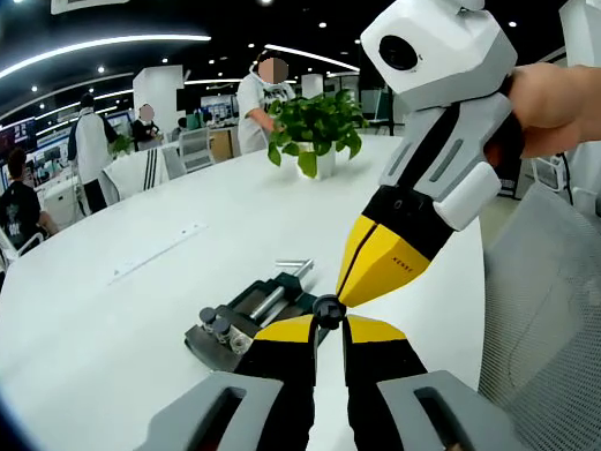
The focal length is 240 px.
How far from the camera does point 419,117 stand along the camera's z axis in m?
0.14

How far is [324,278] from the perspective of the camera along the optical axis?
361 millimetres

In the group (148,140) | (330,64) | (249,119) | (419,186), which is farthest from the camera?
(330,64)

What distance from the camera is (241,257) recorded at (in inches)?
16.93

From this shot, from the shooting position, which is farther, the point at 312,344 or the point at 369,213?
the point at 369,213

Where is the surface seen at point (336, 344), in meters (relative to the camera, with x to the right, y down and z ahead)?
(0.038, 0.135, 0.253)

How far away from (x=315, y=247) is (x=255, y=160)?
2.922 feet

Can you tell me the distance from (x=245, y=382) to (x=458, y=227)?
10.3 centimetres

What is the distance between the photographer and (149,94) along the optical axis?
163.20 inches

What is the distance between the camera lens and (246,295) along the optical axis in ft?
1.09

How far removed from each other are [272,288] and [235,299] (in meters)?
0.06

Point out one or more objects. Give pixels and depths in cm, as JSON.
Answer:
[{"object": "rubber stopper", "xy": [329, 312], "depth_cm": 11.9}]

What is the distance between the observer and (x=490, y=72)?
0.231ft

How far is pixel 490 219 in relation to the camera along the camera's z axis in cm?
172.2

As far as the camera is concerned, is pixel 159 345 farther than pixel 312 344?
Yes

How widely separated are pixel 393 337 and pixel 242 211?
57.5cm

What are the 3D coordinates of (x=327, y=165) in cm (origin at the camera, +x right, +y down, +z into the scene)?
(8.5, -19.5, 77.5)

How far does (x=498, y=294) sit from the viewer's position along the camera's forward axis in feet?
0.81
